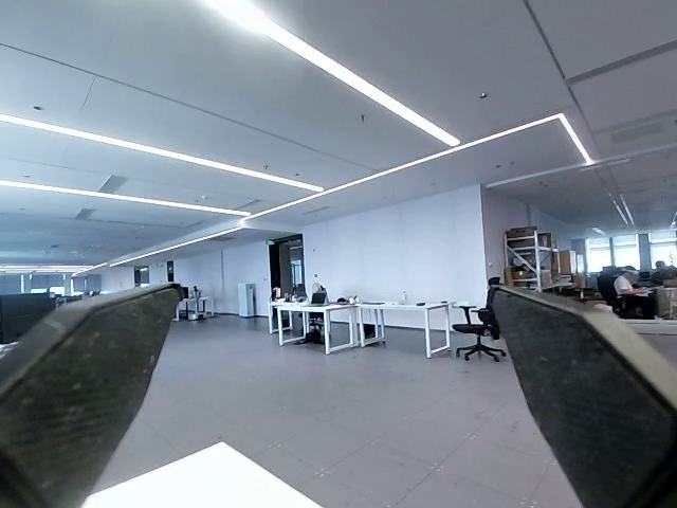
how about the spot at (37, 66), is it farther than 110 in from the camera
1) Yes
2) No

2

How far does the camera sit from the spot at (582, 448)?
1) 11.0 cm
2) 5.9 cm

2

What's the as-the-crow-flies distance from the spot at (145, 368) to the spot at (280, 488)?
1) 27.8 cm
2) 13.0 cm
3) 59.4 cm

3

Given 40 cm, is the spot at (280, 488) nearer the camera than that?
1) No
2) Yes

1

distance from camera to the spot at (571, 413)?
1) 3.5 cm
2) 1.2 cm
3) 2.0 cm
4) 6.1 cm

4

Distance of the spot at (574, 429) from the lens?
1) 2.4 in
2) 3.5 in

1

